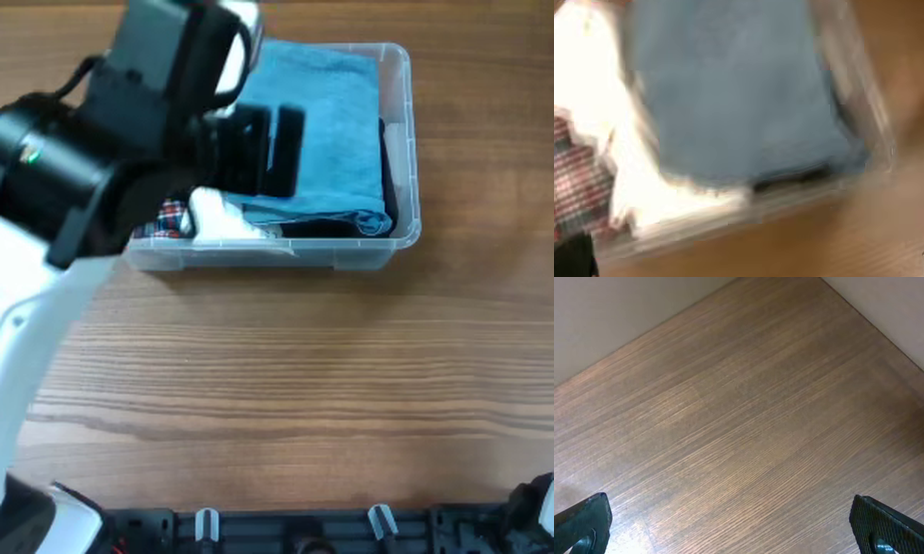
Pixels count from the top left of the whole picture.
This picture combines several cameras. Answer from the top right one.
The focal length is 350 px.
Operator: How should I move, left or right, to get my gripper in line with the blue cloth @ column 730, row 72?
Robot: left
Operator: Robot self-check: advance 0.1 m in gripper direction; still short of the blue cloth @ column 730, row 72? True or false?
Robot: True
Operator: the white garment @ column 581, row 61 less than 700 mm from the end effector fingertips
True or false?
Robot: True
